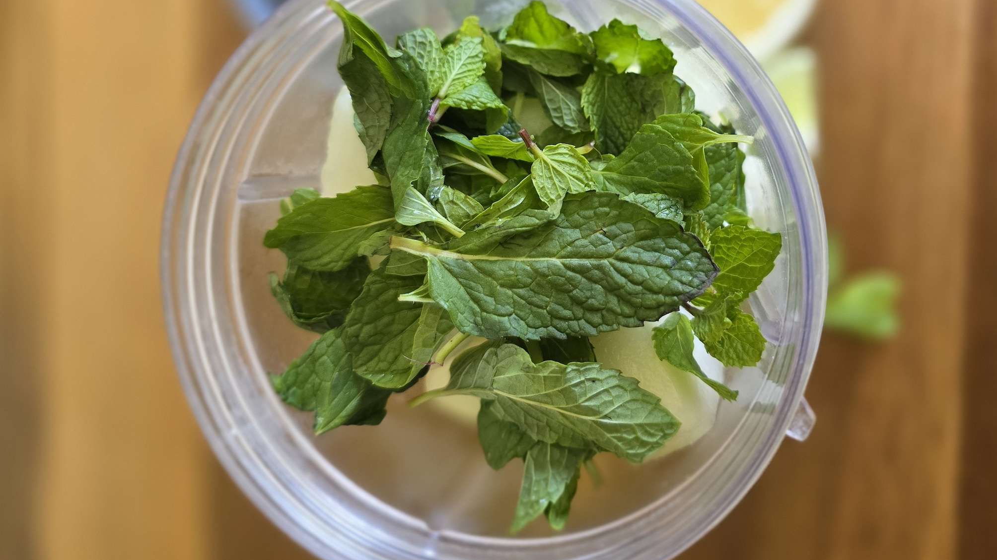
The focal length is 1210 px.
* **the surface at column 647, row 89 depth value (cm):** 21.4
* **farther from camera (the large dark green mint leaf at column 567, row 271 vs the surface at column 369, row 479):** surface at column 369, row 479
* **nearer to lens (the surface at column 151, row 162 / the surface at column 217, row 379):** surface at column 217, row 379
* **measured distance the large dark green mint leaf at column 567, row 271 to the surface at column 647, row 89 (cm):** 3.6
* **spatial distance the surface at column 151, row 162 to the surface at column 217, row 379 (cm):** 10.4
